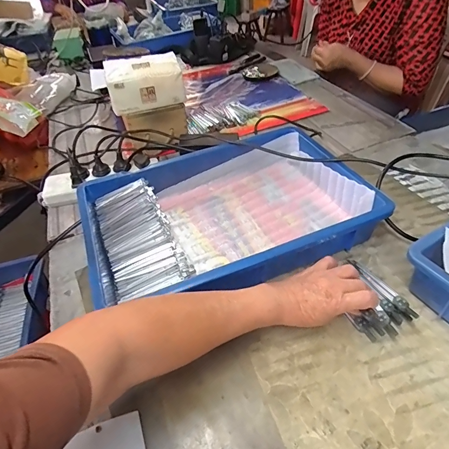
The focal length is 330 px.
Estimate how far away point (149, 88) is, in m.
0.680
